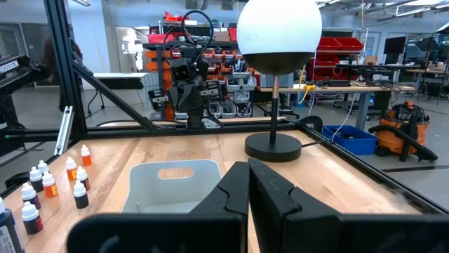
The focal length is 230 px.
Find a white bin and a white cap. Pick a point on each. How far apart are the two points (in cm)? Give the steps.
White bin: at (158, 195), depth ≈ 38.6 cm
White cap: at (30, 213), depth ≈ 32.3 cm
Gap across the image ≈ 16.5 cm
Depth gap = 38.6 - 32.3 = 6.3 cm
Total distance = √(gap across the image² + depth gap²) = √(16.5² + 6.3²) = 17.7 cm
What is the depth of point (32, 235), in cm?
32.6
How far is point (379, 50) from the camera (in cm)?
479.6
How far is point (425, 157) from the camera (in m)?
2.354
